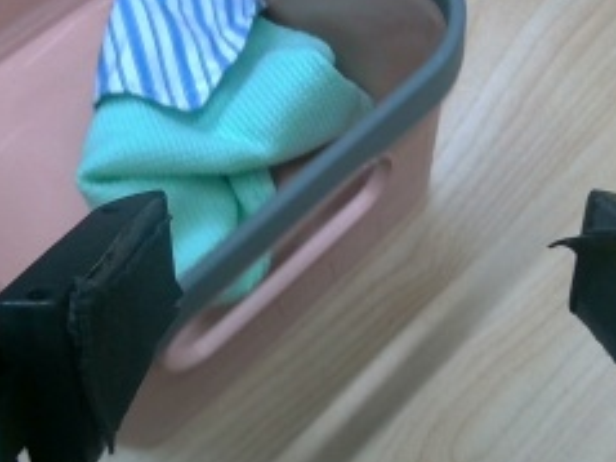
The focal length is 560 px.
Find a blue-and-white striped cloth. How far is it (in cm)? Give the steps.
Location: (184, 9)
Edge pixels: (108, 22), (246, 38)
Apparent span = √((246 − 108)² + (38 − 22)²) = 139 px
Physical span ≈ 5.3 cm
Distance from the camera = focal length × physical span / apparent span = 560 × 5.3 / 139 = 21.4 cm
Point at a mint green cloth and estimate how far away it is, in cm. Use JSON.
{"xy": [199, 153], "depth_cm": 19.5}
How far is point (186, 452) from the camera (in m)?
0.202
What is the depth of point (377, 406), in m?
0.201
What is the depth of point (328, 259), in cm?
19.9
